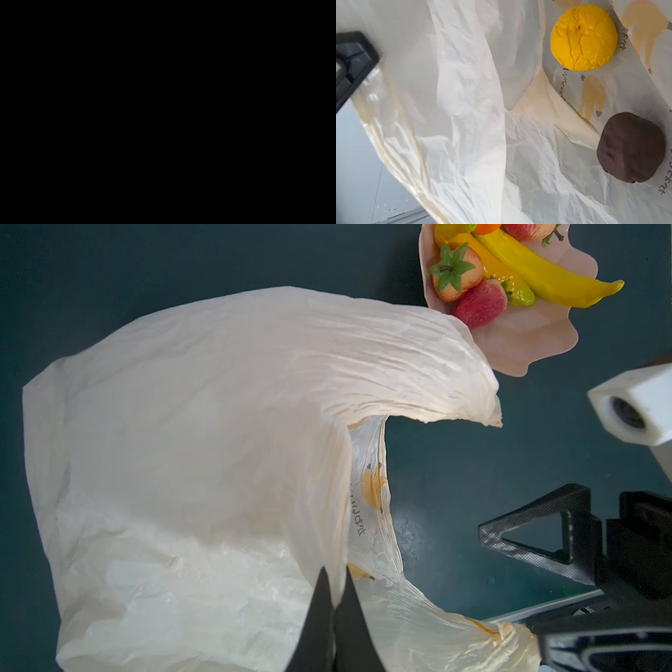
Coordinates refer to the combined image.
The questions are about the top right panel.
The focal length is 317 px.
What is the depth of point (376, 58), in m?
0.15
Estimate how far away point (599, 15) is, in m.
0.30
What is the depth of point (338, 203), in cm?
62.4
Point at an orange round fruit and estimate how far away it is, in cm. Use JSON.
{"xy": [584, 37], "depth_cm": 30.1}
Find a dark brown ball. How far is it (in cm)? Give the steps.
Location: (631, 147)
Endpoints: (601, 136), (662, 161)
Span in pixels = sqrt((662 - 601)^2 + (161 - 136)^2) = 66 px
Real span ≈ 5.9 cm
Depth = focal length * real span / span in pixels = 317 * 5.9 / 66 = 28.3 cm
